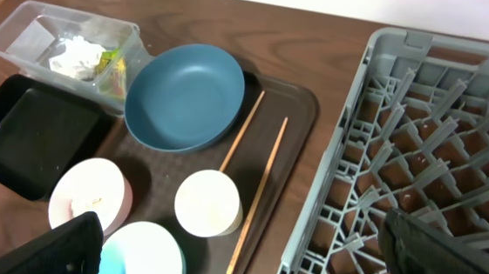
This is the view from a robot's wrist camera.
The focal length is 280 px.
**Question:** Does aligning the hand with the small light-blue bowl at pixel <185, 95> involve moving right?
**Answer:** No.

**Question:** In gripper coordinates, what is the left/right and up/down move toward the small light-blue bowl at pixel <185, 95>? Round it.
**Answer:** Left 9 cm; down 8 cm.

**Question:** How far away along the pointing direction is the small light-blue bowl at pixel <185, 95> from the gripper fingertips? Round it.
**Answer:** 41 cm.

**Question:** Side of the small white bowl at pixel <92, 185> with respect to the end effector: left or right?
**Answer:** Left.

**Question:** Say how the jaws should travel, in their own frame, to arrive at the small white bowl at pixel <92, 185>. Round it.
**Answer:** Left 22 cm; down 18 cm; forward 29 cm.

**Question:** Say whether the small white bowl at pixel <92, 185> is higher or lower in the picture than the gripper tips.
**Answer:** Higher.

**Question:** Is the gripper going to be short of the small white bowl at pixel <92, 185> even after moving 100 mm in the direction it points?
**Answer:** Yes.

